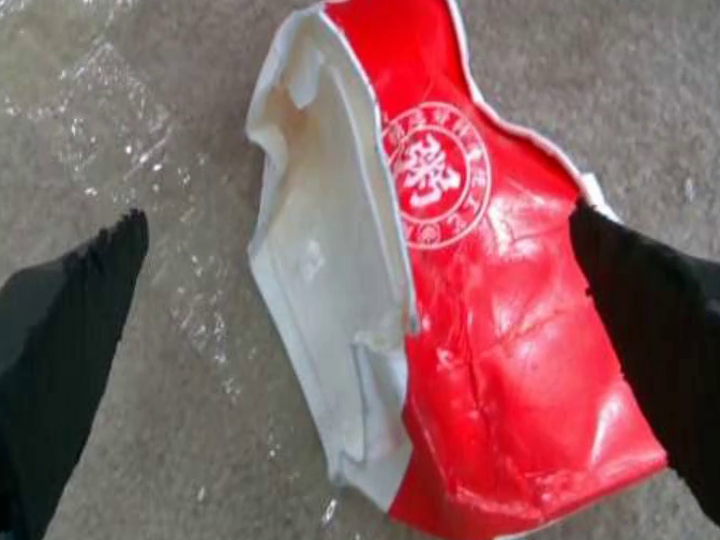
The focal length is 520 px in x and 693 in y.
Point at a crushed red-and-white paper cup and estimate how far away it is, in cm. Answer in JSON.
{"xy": [492, 314], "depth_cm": 14.3}
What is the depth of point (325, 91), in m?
0.14
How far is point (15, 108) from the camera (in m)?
0.22
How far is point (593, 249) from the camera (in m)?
0.12
